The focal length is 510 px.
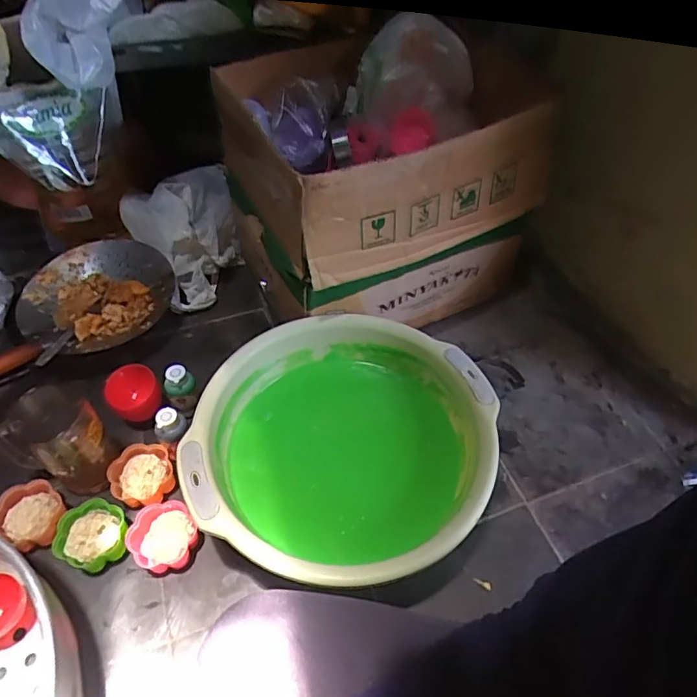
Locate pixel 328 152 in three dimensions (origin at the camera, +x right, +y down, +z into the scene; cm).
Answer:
(-2.6, -25.4, 65.9)

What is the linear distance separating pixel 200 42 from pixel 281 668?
75.5cm

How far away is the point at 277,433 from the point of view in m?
0.61

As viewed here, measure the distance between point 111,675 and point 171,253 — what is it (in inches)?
20.44

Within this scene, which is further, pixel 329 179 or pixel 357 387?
pixel 357 387

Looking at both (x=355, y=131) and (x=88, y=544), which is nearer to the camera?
(x=88, y=544)

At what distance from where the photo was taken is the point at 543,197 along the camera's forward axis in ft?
2.10

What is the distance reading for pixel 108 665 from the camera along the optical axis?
471 millimetres

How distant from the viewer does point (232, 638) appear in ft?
1.26

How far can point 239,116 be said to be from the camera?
56.9 centimetres

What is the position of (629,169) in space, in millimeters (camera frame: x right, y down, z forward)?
(342, -218, 620)

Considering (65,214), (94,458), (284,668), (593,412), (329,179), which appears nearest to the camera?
(284,668)

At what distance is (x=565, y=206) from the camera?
666 mm

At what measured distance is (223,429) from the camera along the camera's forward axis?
1.820 feet

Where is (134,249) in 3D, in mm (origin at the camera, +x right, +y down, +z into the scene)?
(-317, -146, 754)

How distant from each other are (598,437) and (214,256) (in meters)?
0.58

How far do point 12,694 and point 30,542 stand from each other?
0.13 m

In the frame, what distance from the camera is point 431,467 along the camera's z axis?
1.915 feet

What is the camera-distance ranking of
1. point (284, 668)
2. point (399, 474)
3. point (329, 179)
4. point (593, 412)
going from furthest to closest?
point (593, 412) > point (399, 474) > point (329, 179) > point (284, 668)

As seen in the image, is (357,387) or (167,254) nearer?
(357,387)

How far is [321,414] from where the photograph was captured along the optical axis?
64.2 cm

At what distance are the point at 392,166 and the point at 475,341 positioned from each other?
0.32 metres

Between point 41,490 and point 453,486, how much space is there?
44.6cm
